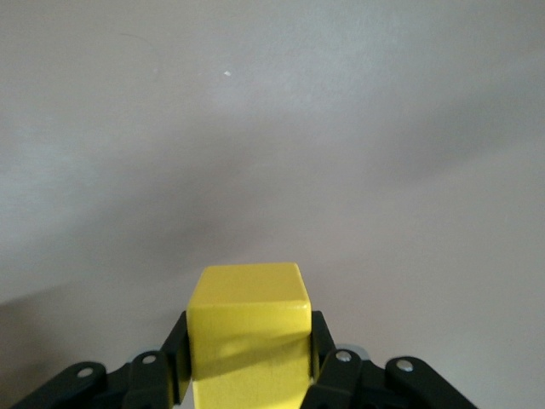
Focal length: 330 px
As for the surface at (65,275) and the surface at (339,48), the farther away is the surface at (65,275).
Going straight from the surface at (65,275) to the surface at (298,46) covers 391 millimetres.
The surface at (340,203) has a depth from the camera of 398 millimetres.
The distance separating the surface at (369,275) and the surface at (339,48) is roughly 274 millimetres.
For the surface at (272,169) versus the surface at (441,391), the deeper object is the surface at (272,169).
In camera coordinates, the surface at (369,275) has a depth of 426 millimetres.
